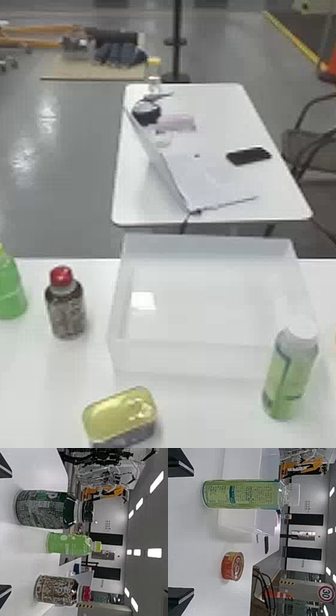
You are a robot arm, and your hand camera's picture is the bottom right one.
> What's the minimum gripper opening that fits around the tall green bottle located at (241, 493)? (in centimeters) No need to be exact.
~5 cm.
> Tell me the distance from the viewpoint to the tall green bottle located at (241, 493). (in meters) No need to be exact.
~0.26 m.
